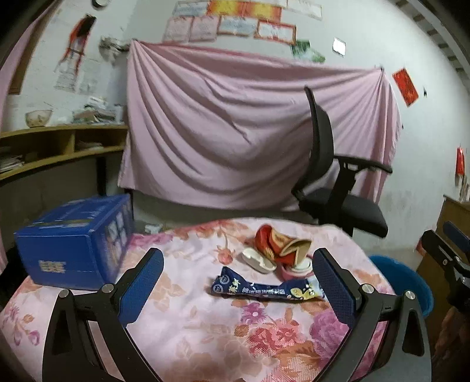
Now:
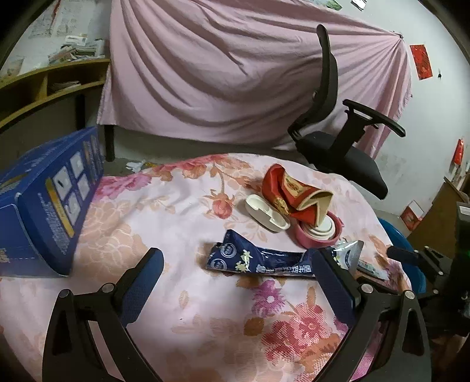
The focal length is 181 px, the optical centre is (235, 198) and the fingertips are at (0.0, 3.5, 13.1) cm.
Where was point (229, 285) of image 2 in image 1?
[226, 304]
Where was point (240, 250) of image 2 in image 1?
[232, 279]
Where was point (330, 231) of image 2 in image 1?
[308, 268]
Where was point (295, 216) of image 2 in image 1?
[280, 260]
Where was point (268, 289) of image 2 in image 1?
[253, 307]
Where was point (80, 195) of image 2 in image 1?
[122, 242]
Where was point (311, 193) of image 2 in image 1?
[290, 242]
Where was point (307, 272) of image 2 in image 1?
[282, 294]
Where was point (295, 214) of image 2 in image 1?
[279, 259]
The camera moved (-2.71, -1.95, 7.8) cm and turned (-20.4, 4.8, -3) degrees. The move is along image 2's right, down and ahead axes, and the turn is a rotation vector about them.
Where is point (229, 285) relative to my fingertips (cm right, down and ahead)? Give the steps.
In image 1: (226, 304)
Lens distortion: too large to triangulate
Depth ~ 13.3 cm
Right of the camera ~ -0.5 cm
Down from the camera ~ 7.0 cm
From the fingertips = (right, down, depth) - fingertips = (-0.5, 7.0, 13.3) - (0.0, 3.5, 13.1) = (-0.5, 3.5, 0.2) cm
Would the fingertips close on that exact spot? no
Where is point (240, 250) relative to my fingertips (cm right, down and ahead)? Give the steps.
In image 1: (232, 279)
Lens distortion: too large to triangulate
Depth ~ 13.0 cm
Right of the camera ~ 0.3 cm
Down from the camera ~ 3.9 cm
From the fingertips = (right, down, depth) - fingertips = (0.3, 3.9, 13.0) - (0.0, 3.5, 13.1) = (0.3, 0.4, -0.1) cm
Would the fingertips close on that exact spot? yes
